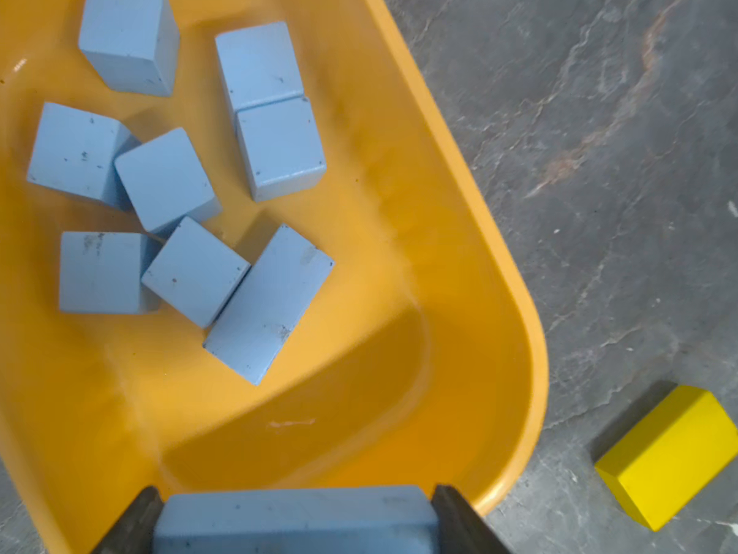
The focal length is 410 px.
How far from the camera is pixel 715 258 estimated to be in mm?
247

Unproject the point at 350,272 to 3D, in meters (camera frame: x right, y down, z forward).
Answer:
(-0.010, -0.002, 0.194)

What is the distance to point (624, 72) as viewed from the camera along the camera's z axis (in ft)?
0.779

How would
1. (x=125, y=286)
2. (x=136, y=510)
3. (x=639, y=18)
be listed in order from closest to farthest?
(x=136, y=510) < (x=125, y=286) < (x=639, y=18)

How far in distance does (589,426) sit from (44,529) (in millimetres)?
234

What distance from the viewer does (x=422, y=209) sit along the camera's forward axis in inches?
6.55

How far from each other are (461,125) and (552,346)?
11.2 centimetres

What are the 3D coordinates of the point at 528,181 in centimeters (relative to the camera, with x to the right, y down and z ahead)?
(7.8, -4.5, 22.3)

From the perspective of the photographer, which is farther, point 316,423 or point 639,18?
point 639,18

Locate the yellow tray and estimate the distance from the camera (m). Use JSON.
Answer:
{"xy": [495, 300], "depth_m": 0.157}

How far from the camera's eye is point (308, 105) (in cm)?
16.3

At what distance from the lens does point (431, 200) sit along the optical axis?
16.0 centimetres

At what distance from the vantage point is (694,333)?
9.56 inches

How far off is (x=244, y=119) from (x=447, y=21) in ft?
0.402

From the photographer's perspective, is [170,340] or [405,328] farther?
[405,328]

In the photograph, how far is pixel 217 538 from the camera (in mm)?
78

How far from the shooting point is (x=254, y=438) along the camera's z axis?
183 mm

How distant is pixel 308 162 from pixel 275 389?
0.096 metres
